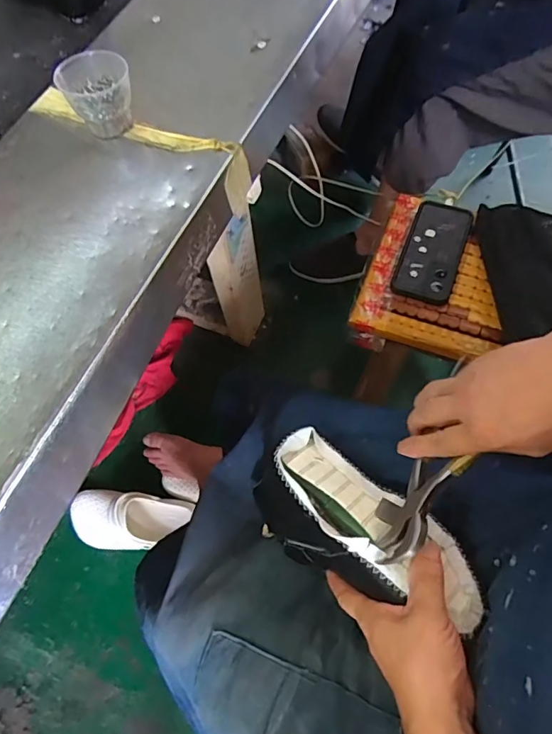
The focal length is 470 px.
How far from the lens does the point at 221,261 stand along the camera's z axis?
81.5cm

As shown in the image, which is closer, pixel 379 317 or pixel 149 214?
pixel 149 214

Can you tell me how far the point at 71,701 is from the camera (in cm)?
87.3

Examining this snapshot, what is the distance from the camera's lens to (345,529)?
1.334ft

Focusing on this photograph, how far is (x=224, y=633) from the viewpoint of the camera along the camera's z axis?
1.473 feet

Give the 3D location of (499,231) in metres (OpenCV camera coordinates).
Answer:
(0.293, -0.178, 0.613)

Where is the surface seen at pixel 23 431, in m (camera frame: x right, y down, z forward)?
(-0.181, 0.046, 0.338)

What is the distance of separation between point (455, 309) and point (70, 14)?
0.623 meters

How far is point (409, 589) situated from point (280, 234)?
1.047 metres

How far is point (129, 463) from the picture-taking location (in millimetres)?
1047

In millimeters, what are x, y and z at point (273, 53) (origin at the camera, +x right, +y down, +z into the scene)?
(-3, -341, 511)

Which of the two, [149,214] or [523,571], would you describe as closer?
[523,571]

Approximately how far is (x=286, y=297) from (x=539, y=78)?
0.669 m

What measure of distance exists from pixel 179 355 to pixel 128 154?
700 mm

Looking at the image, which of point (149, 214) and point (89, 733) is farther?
point (89, 733)

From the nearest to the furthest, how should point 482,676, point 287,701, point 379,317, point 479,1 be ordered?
point 482,676, point 287,701, point 379,317, point 479,1

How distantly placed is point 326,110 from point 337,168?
16.1 centimetres

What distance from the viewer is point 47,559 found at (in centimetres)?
96.5

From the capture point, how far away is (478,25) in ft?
2.448

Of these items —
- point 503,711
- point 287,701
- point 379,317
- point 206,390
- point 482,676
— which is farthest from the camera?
point 206,390

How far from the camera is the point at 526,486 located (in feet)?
1.387

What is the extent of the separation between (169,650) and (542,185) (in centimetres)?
137.3

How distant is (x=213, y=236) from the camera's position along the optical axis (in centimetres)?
43.9
